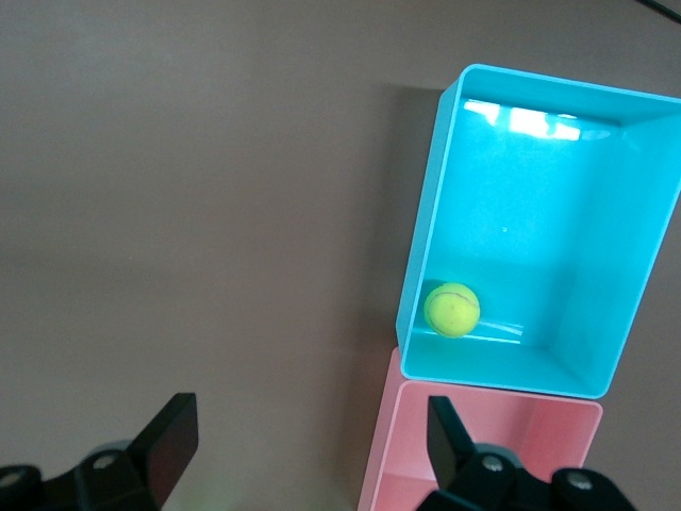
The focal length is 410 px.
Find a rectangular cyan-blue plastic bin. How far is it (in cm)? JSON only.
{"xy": [549, 194], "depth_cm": 49.8}
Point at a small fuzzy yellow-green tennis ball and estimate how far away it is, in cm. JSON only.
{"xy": [452, 306], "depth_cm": 47.1}
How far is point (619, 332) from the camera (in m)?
0.444
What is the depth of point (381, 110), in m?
0.467
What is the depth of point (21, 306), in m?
0.511
